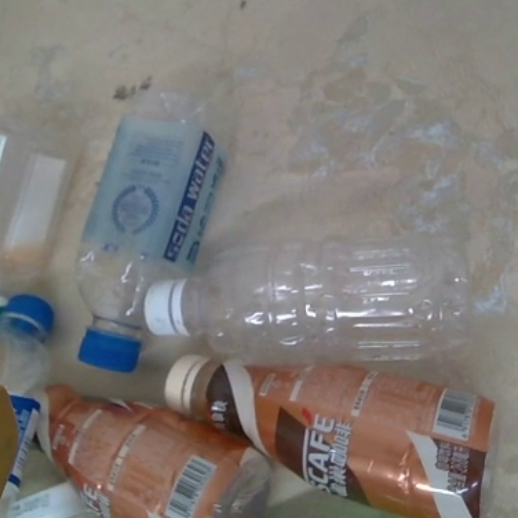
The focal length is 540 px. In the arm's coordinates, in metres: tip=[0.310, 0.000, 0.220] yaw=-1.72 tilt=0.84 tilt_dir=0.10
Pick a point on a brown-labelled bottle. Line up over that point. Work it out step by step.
Brown-labelled bottle: at (351, 434)
Where the gripper would land: (379, 411)
Gap right in the image ≈ -0.012 m
Gap up in the image ≈ -0.009 m
Image right, in the arm's axes = (cos(yaw), sin(yaw)) = (cos(-1.72), sin(-1.72)) = (-0.149, -0.989)
Image up, in the arm's axes = (-sin(yaw), cos(yaw)) = (0.989, -0.149)
Move = gap right * image right + gap up * image up = -0.012 * (-0.149, -0.989) + (-0.009) * (0.989, -0.149) = (-0.007, 0.013) m
Target = tip + move = (0.310, 0.000) + (-0.007, 0.013) = (0.303, 0.013) m
Distance to move = sqrt((-0.007)^2 + 0.013^2) = 0.015 m
Lined up before moving (within 0.02 m)? 0.015 < 0.02, so yes
